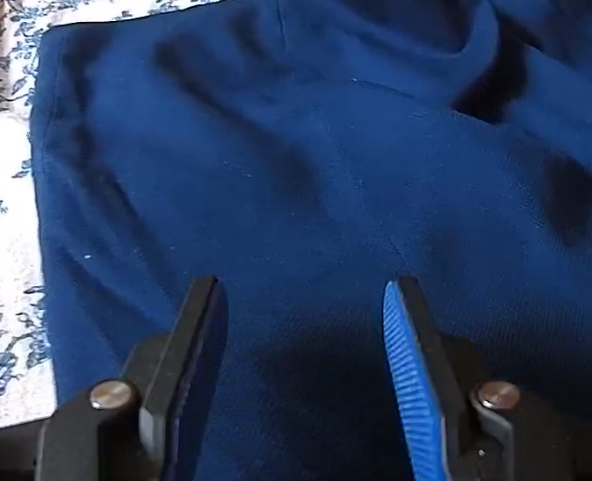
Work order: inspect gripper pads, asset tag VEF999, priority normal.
how far away is the large dark-blue knit garment at x=402, y=150 from the camera in this shot
A rough figure will do. The depth of the large dark-blue knit garment at x=402, y=150 is 202 millimeters.
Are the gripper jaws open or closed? Open
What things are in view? Dark blue fabric, a white cloth with a blue pattern, and two black gripper jaws with blue ridged pads.
Seen from the camera, which is farther off, point x=331, y=480 or point x=384, y=145? Of point x=331, y=480 and point x=384, y=145, the one with the larger depth is point x=384, y=145.
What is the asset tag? VEF999
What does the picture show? A two-jawed gripper is held over dark blue fabric that lies on a white cloth with a blue pattern.
